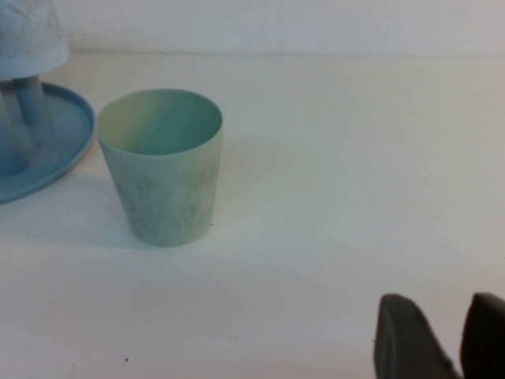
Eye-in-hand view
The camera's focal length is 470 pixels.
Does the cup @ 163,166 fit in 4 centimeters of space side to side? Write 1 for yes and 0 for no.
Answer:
0
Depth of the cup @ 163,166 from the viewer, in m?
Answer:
It's 0.272 meters away.
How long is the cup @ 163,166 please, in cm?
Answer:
Maybe 10.6 centimeters.
